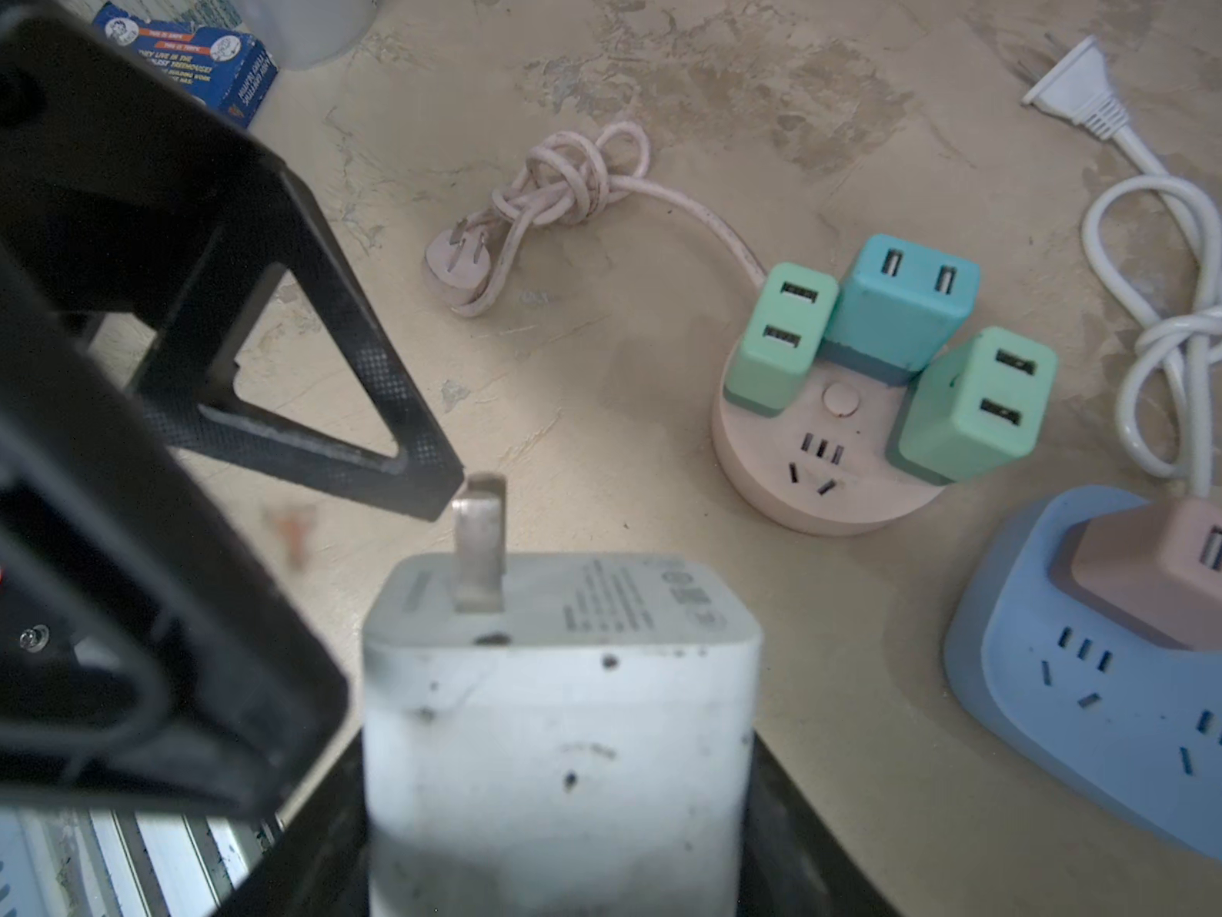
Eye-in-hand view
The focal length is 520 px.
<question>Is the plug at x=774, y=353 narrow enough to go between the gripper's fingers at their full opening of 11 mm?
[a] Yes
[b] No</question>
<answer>[b]</answer>
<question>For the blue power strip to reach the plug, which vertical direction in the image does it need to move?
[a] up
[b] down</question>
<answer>[a]</answer>
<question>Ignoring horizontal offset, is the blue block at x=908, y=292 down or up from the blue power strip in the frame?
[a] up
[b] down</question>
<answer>[a]</answer>
